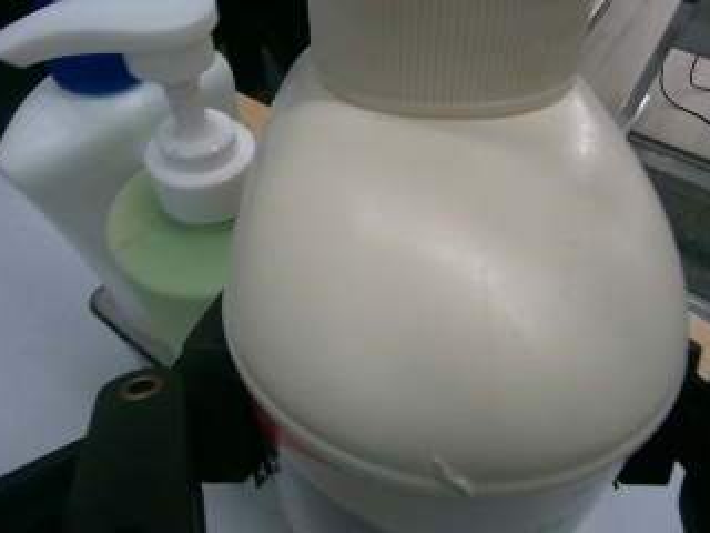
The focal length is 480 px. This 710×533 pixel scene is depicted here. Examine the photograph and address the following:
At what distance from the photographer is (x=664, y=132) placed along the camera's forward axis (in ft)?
4.883

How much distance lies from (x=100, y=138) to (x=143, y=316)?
10.5 centimetres

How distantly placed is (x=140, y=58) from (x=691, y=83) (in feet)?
6.708

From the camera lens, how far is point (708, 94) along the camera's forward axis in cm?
161.4

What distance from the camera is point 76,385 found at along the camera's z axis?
13.06 inches

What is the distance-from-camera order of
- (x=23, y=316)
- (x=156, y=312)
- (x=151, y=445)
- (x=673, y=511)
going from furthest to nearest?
(x=23, y=316)
(x=673, y=511)
(x=156, y=312)
(x=151, y=445)

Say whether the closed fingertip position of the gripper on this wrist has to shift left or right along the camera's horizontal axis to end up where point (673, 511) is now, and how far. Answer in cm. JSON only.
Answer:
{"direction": "right", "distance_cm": 17.9}

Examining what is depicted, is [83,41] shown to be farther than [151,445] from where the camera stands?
Yes

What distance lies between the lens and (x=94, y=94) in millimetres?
182

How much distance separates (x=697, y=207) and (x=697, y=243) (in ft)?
0.449

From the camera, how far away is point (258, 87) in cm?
157.0

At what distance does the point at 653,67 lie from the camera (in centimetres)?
136.2

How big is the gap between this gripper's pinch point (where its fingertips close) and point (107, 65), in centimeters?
14.5

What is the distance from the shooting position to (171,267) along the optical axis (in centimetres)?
16.1

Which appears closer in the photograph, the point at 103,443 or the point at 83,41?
the point at 103,443

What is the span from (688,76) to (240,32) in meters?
1.549

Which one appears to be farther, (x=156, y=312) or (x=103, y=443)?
(x=156, y=312)

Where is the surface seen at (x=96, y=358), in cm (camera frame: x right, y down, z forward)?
(-18.1, 6.5, 34.3)

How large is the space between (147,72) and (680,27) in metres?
1.590

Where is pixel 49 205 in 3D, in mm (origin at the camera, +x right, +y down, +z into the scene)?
(-118, -24, 190)

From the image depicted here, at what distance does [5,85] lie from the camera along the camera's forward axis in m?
1.243

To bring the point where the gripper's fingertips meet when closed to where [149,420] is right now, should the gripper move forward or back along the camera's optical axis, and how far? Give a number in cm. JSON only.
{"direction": "back", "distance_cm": 4.8}

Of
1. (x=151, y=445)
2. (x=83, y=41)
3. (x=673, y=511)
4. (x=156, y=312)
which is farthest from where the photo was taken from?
(x=673, y=511)

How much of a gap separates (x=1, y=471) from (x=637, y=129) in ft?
5.659

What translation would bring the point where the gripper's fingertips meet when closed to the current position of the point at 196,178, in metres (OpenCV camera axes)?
(-0.063, -0.034, 0.043)

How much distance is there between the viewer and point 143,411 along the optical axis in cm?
6.6

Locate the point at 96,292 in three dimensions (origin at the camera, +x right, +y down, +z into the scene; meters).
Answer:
(-0.151, 0.015, 0.286)
